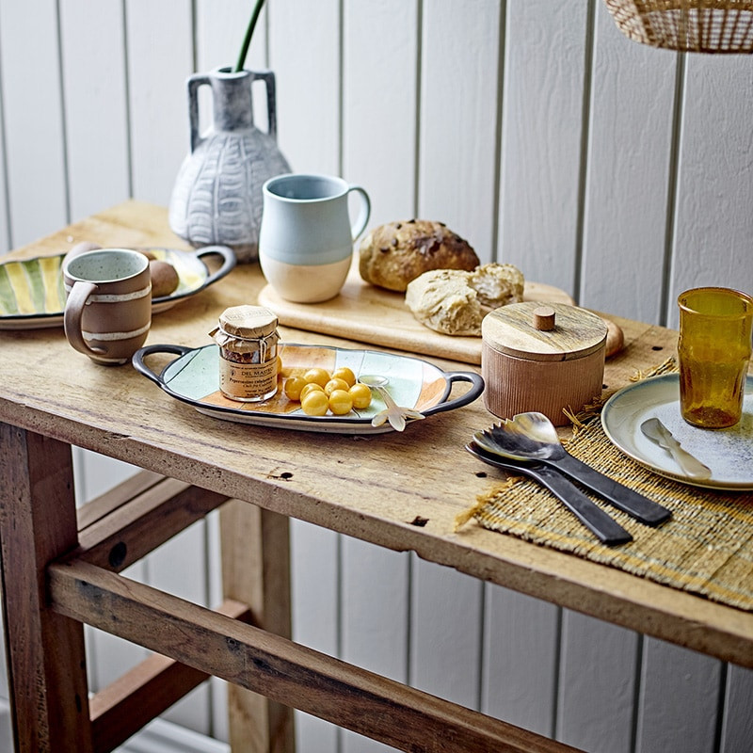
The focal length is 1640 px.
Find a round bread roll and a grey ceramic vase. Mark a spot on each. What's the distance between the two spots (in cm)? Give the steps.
Round bread roll: at (411, 252), depth: about 174.6 cm
Grey ceramic vase: at (227, 166), depth: about 183.0 cm
Difference in the image plane: about 22.9 cm
Depth difference = 183.0 - 174.6 = 8.4 cm
Distance = sqrt(difference in the image plane^2 + depth difference^2) = sqrt(22.9^2 + 8.4^2) = 24.4 cm
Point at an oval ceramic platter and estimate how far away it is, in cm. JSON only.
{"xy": [296, 358], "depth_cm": 164.3}
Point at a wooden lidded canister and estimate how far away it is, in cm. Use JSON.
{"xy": [541, 359], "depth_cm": 151.2}
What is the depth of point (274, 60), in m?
2.039
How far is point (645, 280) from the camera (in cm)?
190.1
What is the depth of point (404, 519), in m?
1.394
